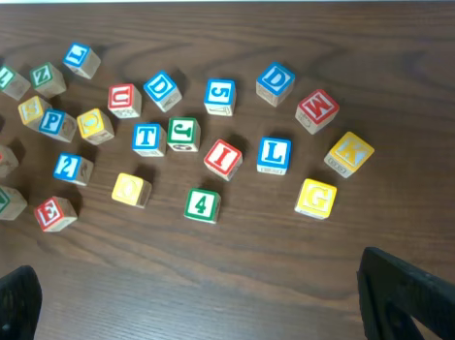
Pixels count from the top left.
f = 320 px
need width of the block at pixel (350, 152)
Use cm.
3.8 centimeters
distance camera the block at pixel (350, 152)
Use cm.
30.1 centimeters
